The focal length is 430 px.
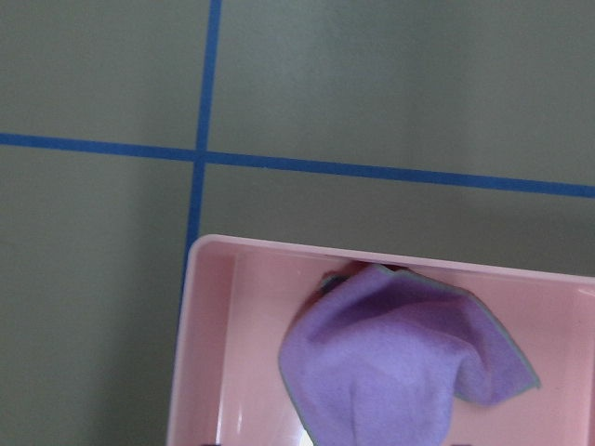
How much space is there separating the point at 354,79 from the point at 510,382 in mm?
278

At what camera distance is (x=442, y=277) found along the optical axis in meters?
0.348

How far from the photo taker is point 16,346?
1.208ft

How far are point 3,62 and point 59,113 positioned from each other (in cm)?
7.0

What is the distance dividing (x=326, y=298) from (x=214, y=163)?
14.9 centimetres

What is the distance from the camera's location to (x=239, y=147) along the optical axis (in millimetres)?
367

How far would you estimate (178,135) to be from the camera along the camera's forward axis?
0.369 meters

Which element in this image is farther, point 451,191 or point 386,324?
point 451,191

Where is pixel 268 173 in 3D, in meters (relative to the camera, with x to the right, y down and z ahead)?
(-0.026, -0.041, 0.366)

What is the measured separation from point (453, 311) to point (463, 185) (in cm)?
10.6

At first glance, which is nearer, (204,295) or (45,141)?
(204,295)

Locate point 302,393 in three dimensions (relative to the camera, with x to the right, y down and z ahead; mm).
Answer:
(3, 133, 332)

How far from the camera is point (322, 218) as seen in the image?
14.28 inches

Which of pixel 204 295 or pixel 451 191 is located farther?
pixel 451 191

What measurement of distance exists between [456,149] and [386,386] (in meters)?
0.200

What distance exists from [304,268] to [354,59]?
0.597 feet

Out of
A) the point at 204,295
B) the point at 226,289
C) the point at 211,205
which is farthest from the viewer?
the point at 211,205

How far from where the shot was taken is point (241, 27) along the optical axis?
371mm

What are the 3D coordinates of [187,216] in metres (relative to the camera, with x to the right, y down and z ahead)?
(-0.095, -0.005, 0.367)

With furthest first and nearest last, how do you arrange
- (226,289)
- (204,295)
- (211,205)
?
(211,205)
(226,289)
(204,295)

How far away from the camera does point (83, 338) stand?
366mm

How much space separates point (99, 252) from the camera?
368mm

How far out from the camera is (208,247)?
0.272 metres
